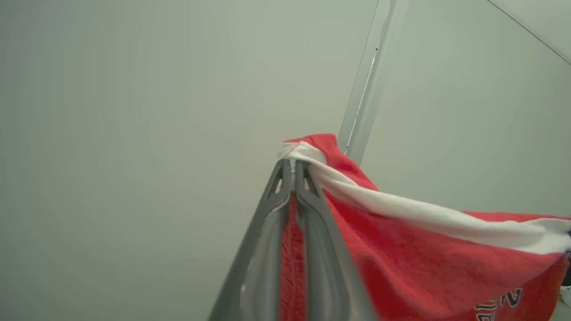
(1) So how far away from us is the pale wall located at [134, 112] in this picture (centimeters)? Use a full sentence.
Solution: From the viewpoint of this photo, the pale wall located at [134, 112] is 36.0 centimeters away.
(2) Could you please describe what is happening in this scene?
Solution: A grey gripper is at the edge of a piece of red fabric with a white band and some lettering, which stretches off to the right. Behind it is a plain pale wall with a light-coloured strip running up it.
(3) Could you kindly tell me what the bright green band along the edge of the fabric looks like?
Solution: The band is white, not green.
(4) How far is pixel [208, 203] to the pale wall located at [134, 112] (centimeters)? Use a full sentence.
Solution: The distance of pixel [208, 203] from the pale wall located at [134, 112] is about 20.4 centimeters.
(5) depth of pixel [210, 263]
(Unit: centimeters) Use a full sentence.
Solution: Seen from the camera, pixel [210, 263] lies at a depth of 42.9 centimeters.
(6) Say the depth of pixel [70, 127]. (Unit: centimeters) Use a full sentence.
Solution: The camera is separated from pixel [70, 127] by 33.5 centimeters.
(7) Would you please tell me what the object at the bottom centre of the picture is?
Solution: A pair of grey gripper fingers.
